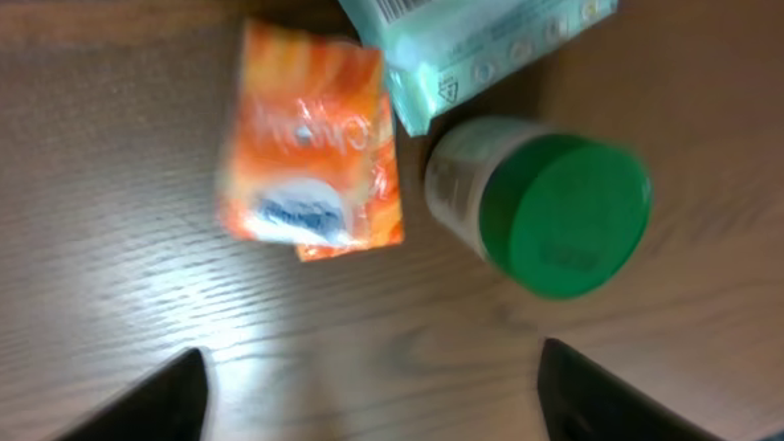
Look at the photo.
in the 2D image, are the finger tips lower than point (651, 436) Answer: No
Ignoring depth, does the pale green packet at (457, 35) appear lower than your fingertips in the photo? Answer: No
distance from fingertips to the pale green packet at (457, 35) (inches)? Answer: Around 6.1 inches
